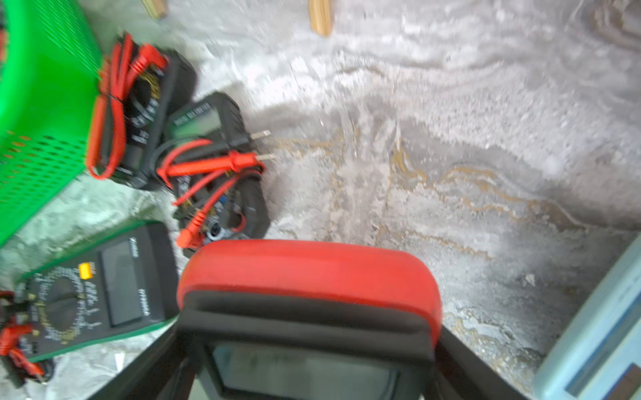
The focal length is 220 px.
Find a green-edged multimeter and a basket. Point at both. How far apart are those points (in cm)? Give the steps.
Green-edged multimeter: at (98, 296), depth ≈ 19.8 cm
Basket: at (50, 70), depth ≈ 17.0 cm
Gap in the image plane ≈ 17.3 cm
Depth gap = 19.8 − 17.0 = 2.8 cm
Total distance = √(gap in the image plane² + depth gap²) = √(17.3² + 2.8²) = 17.5 cm
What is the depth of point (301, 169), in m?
0.190
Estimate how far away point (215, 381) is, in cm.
7.5
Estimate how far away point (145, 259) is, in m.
0.190
